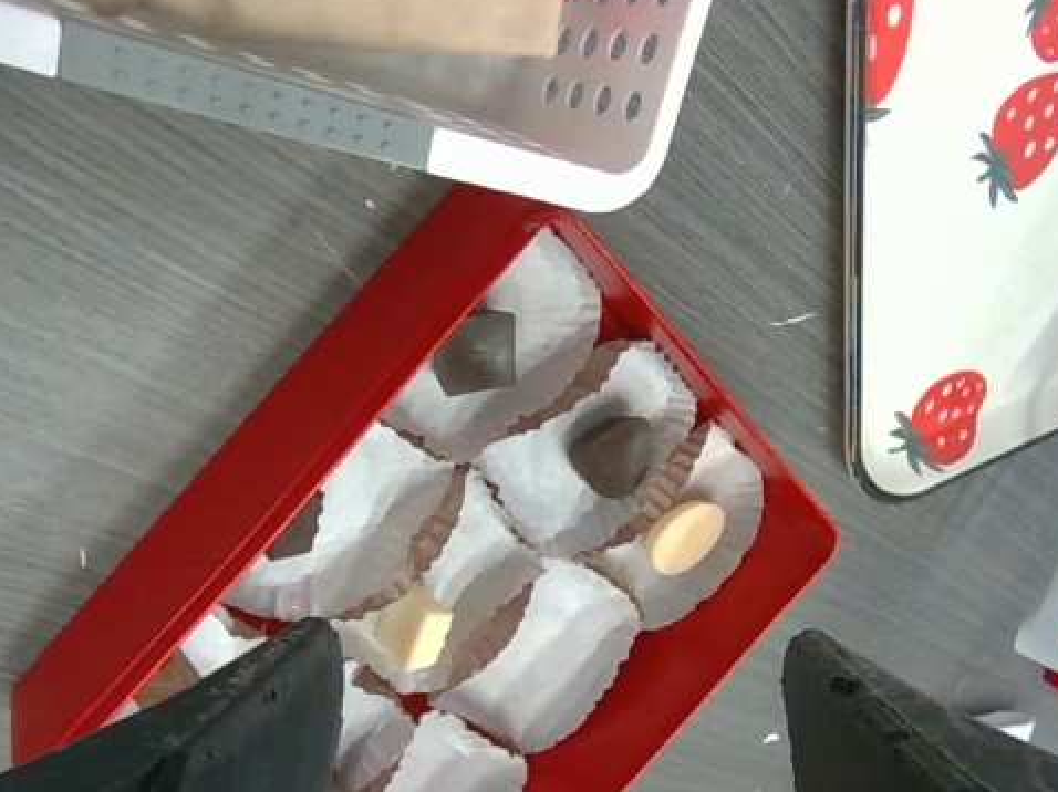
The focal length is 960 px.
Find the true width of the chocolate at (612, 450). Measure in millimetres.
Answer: 32mm.
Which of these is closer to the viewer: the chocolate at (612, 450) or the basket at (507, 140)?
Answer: The basket.
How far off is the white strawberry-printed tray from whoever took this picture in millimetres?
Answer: 446mm.
